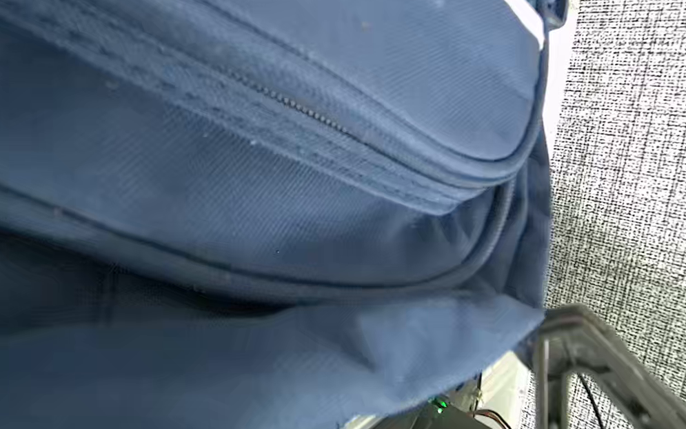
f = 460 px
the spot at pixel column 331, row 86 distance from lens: 7.7 centimetres.
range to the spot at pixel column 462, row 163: 11.8 centimetres.
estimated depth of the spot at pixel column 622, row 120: 56.5 centimetres.
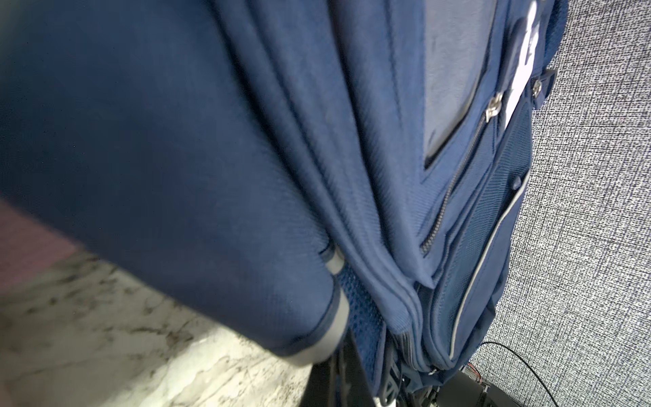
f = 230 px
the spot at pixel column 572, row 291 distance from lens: 47.2 centimetres.
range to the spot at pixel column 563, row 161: 45.5 centimetres.
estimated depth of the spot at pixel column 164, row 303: 7.5 centimetres.
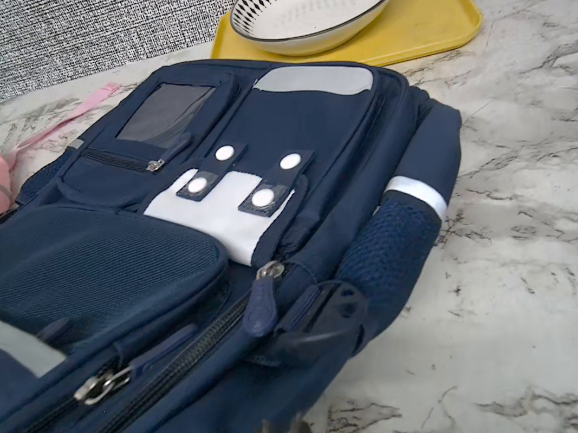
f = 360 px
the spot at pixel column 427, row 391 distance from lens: 19.5 centimetres.
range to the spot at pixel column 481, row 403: 18.6 centimetres.
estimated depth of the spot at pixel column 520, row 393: 18.5 centimetres.
